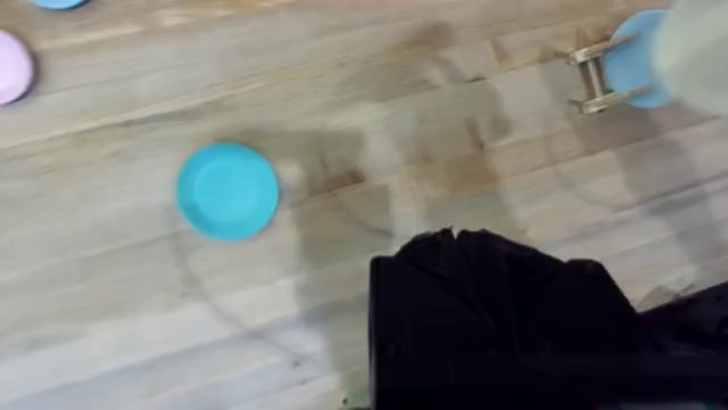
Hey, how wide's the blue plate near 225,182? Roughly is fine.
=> 115 mm.
